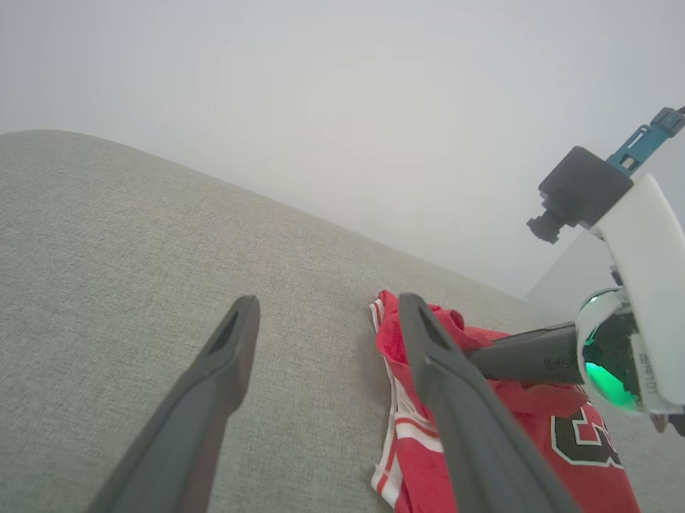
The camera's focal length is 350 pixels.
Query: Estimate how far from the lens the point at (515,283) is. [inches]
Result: Close to 31.6 inches.
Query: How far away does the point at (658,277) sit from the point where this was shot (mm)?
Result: 131 millimetres, roughly.
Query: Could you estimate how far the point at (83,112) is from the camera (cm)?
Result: 60.8 centimetres.
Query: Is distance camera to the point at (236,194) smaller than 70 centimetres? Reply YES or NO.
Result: YES
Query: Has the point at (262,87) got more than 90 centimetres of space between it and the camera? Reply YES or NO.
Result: NO
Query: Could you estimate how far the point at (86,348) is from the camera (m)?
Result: The point at (86,348) sits about 0.203 metres away.
